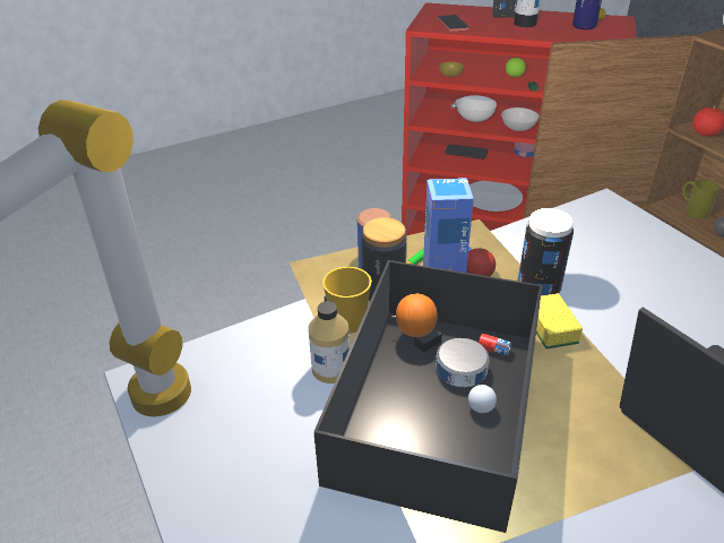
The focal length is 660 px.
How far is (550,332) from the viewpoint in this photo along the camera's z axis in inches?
43.78

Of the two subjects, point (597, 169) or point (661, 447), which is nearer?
point (661, 447)

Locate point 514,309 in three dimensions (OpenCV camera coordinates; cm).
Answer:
(25.8, 6.4, 112.2)

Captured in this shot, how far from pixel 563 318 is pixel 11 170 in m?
0.861

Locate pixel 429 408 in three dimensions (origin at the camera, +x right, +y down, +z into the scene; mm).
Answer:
(105, 214, 1031)

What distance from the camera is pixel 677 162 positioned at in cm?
194.6

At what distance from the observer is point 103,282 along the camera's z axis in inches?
101.13

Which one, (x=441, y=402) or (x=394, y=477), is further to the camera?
(x=441, y=402)

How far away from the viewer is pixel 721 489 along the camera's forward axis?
0.907m

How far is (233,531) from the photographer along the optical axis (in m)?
0.879

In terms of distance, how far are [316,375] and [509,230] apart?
1.882 feet

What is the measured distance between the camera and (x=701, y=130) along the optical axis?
1767 mm

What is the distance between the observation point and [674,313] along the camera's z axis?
1.198 meters

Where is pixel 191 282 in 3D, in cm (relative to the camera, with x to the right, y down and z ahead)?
(-65.8, 4.2, 255.9)

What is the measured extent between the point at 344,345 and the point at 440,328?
0.696ft

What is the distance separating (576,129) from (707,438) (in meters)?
1.117

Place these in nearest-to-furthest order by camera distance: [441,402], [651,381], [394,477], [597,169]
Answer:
[394,477] → [651,381] → [441,402] → [597,169]

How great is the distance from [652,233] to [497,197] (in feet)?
4.160

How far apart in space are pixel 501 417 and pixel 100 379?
62.19 inches

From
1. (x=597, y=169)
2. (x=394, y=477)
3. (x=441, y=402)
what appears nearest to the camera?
(x=394, y=477)

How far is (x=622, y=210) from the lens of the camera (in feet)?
4.806

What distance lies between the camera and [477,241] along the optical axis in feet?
4.539
